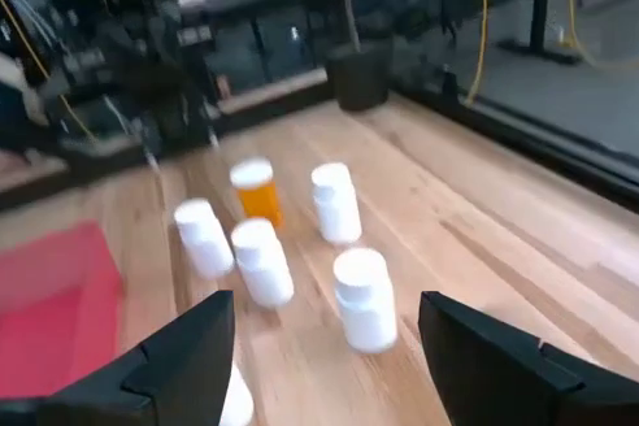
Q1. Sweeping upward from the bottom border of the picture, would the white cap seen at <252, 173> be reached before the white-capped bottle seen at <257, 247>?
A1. No.

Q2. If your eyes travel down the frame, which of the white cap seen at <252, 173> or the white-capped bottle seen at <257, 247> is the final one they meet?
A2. The white-capped bottle.

